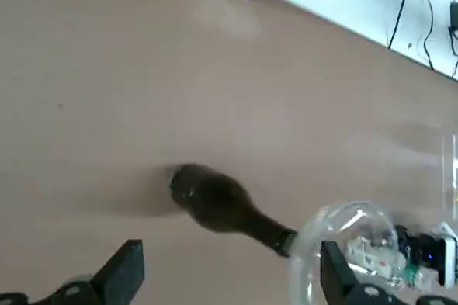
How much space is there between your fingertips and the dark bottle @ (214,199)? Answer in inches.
9.8 inches
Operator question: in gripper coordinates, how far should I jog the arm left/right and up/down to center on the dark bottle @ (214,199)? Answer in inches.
left 1.7 inches; down 1.9 inches
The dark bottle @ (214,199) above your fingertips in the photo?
yes
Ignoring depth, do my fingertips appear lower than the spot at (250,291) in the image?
no
